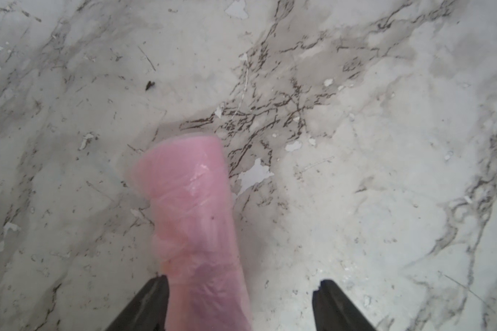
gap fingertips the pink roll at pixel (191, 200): 4 centimetres
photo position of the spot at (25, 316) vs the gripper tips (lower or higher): lower
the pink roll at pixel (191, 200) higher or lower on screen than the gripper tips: higher
